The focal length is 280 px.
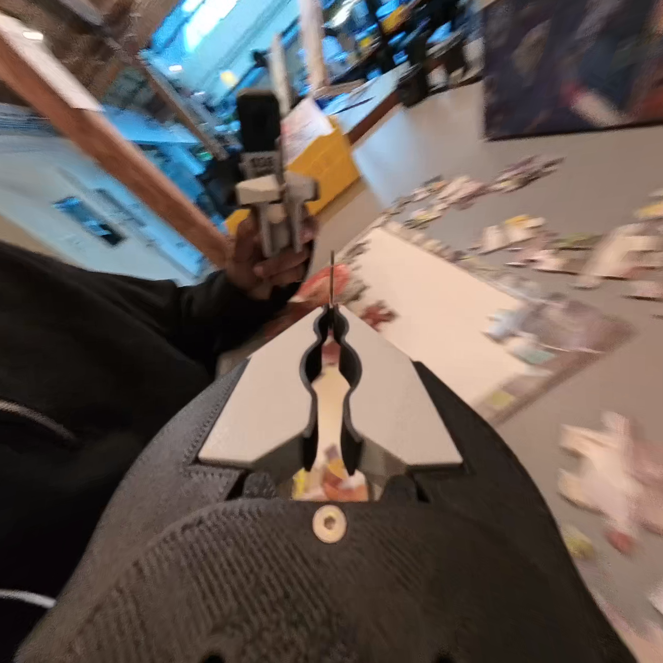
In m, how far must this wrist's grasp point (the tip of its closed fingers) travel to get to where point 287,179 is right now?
0.10

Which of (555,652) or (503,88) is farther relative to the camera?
(503,88)

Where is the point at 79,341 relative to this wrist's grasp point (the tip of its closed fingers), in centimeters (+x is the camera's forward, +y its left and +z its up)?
(12.9, 25.5, -2.5)

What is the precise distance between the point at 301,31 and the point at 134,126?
18.628ft

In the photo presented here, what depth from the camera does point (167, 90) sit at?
4362mm

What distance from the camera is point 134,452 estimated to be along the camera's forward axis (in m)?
0.26

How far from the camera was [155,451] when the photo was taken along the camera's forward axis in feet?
0.22

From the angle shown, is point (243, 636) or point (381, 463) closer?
point (243, 636)

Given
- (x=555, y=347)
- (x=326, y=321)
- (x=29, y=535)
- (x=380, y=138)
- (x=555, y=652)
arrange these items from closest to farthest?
(x=555, y=652), (x=326, y=321), (x=555, y=347), (x=29, y=535), (x=380, y=138)

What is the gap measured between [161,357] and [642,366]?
0.41m

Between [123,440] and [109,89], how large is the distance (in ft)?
21.02

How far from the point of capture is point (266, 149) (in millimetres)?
290

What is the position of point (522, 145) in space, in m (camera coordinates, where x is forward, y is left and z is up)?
(0.279, -0.192, 0.187)

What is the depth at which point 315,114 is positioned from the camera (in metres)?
0.63

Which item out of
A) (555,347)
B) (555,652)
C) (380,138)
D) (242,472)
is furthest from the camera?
(380,138)

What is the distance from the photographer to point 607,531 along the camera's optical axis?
10.2 centimetres

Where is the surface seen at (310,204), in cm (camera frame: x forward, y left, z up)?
(55.4, 4.2, 25.3)

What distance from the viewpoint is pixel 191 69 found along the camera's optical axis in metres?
4.65

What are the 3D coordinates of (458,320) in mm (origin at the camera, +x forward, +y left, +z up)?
(199, -91, 8)

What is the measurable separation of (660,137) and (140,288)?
0.56 m

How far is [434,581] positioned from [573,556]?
106 mm

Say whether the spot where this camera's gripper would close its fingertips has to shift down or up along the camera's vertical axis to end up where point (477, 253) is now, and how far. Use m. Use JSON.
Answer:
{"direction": "up", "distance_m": 0.049}

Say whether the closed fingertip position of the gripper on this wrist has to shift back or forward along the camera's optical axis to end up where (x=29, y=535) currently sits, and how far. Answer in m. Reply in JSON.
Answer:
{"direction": "forward", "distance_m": 0.031}

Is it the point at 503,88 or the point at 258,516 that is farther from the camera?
the point at 503,88

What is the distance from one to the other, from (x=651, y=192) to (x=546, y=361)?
0.428 feet

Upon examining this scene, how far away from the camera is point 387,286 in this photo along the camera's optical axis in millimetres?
273

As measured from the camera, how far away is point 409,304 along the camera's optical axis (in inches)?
9.46
